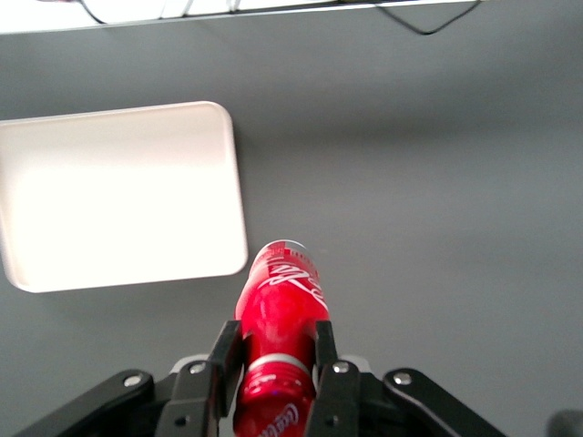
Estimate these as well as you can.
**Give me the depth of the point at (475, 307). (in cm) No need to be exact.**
57 cm.

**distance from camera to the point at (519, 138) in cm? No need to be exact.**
54 cm.

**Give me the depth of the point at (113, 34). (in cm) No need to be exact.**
51 cm.

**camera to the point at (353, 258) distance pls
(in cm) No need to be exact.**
55 cm.

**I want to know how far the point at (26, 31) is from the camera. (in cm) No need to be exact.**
51 cm.

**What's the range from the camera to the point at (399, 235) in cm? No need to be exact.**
55 cm.

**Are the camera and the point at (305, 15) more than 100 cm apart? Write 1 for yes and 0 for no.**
0

